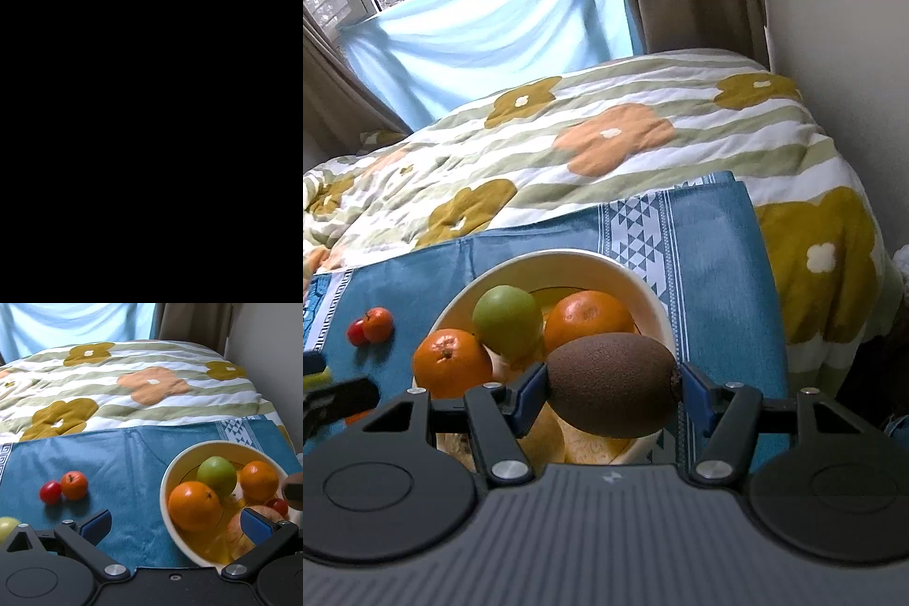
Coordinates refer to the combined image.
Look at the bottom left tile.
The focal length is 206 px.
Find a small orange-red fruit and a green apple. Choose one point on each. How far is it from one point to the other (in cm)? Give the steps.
Small orange-red fruit: at (74, 485), depth: about 24.0 cm
Green apple: at (216, 472), depth: about 25.0 cm
Difference across the image: about 18.1 cm
Depth difference = 25.0 - 24.0 = 1.0 cm
Straight-line distance = sqrt(difference across the image^2 + depth difference^2) = sqrt(18.1^2 + 1.0^2) = 18.1 cm
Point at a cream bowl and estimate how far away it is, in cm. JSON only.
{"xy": [179, 463], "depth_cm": 27.6}
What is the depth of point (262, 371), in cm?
100.6
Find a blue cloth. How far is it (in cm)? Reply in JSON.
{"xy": [124, 461], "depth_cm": 30.4}
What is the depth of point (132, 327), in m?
1.241
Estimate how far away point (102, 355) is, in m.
0.905
